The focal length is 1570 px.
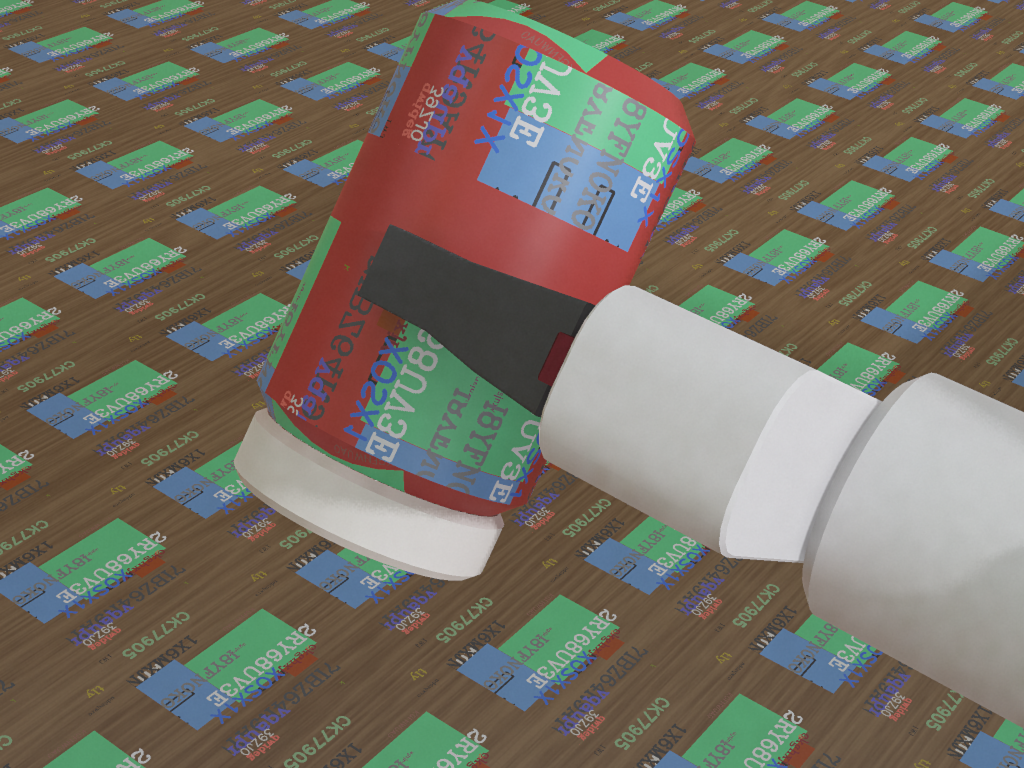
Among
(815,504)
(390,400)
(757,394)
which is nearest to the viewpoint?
(757,394)

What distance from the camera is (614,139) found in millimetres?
306

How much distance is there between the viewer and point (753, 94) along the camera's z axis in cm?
229.9

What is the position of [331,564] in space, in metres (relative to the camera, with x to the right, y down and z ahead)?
(-0.161, 0.161, 1.396)

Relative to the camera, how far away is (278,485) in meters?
0.317

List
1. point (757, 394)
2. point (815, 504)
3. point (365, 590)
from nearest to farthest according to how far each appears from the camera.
point (757, 394)
point (815, 504)
point (365, 590)

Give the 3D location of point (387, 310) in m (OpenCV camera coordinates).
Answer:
(-0.024, -0.014, 0.297)

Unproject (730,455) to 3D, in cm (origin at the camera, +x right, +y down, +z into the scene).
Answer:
(3.3, 1.1, 23.5)

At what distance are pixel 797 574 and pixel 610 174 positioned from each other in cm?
115.9

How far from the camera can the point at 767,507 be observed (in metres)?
0.249

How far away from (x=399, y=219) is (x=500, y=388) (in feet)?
0.182

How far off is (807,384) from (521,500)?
10.3 centimetres

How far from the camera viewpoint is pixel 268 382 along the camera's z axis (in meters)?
0.323

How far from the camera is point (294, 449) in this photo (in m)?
0.316

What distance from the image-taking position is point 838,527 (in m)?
0.270

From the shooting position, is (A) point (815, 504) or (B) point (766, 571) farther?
(B) point (766, 571)

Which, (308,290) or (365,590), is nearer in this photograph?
(308,290)

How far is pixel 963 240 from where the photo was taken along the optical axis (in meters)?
1.966

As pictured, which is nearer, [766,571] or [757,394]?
[757,394]

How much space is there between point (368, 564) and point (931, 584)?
1.160 meters

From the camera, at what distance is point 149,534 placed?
4.641 feet

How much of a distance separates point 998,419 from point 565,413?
0.080m

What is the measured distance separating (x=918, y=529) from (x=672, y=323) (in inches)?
2.27
